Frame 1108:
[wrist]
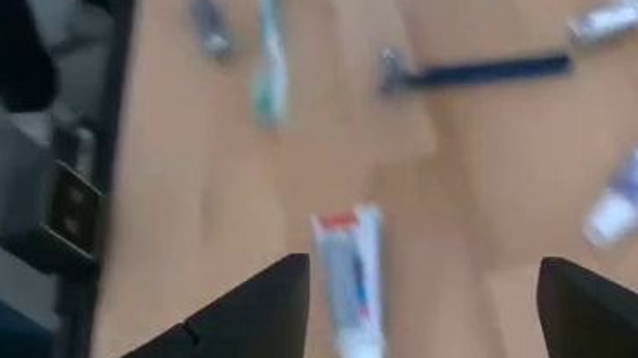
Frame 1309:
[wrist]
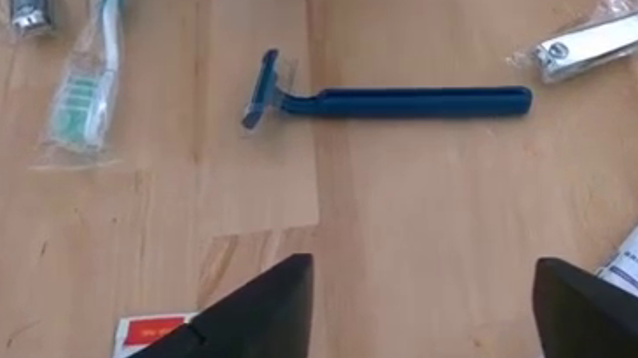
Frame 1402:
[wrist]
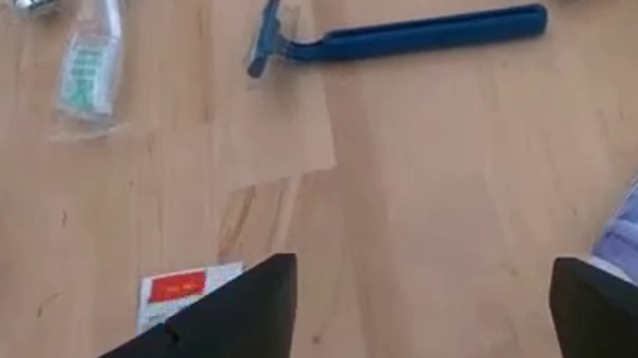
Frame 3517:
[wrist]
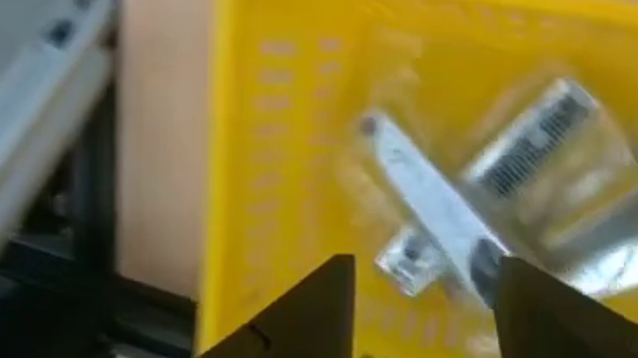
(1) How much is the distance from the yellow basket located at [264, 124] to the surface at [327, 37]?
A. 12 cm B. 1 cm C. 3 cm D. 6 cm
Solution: C.
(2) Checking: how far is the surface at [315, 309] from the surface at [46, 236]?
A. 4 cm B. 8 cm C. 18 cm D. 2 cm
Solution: C.
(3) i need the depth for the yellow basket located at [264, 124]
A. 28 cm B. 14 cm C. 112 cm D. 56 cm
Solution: B.
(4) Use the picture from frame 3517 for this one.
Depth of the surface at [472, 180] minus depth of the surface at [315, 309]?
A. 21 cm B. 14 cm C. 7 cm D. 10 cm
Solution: C.
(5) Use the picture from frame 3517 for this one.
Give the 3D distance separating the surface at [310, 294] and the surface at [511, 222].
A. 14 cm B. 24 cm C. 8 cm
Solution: C.
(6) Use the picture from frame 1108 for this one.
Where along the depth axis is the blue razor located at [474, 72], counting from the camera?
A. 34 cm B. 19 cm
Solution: A.
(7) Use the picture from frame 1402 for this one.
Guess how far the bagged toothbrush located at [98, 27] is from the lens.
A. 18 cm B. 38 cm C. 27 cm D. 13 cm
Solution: C.
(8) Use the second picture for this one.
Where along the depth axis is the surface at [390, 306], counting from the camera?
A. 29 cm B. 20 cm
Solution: B.
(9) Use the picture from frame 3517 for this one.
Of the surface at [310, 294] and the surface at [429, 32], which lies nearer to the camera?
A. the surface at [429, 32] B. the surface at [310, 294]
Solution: B.
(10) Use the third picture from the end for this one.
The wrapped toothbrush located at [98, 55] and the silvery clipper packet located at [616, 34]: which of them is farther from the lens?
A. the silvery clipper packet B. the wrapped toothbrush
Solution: B.
